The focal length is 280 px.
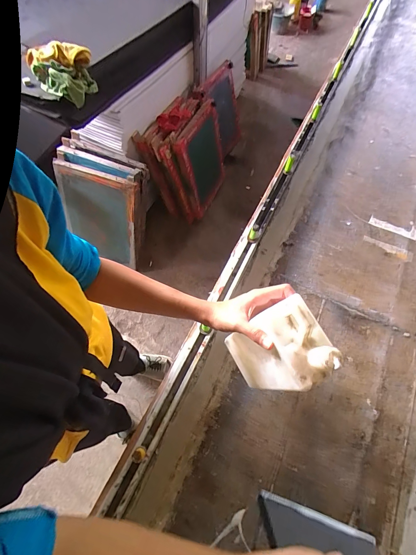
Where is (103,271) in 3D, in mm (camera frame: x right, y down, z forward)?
(-149, -9, 398)

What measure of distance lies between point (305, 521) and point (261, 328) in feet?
0.92

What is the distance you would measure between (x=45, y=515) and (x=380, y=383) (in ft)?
1.69

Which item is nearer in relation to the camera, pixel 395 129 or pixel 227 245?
pixel 395 129

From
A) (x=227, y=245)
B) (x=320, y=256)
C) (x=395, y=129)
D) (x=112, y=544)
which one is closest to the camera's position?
(x=112, y=544)

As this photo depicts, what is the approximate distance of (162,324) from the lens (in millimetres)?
1329

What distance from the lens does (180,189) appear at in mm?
1394

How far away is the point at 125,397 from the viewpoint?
1191 mm

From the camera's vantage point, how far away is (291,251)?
611 mm

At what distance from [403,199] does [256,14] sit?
5.851 ft

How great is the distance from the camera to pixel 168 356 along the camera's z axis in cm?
125.7

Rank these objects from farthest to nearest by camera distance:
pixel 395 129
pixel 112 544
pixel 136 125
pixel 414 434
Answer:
pixel 136 125, pixel 395 129, pixel 414 434, pixel 112 544

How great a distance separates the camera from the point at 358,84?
2.948 feet

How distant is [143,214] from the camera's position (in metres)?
1.33

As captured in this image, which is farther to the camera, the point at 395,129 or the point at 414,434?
the point at 395,129

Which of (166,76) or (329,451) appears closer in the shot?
(329,451)

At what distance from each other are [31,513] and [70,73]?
1.09m

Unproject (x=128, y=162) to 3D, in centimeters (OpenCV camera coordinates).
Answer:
(-33.8, -48.6, 118.6)

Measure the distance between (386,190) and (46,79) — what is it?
1.04m

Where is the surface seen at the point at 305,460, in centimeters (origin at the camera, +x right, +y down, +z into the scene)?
(15.3, 28.7, 44.1)

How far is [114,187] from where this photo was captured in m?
1.15

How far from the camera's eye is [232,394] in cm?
47.9

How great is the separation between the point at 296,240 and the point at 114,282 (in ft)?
1.33
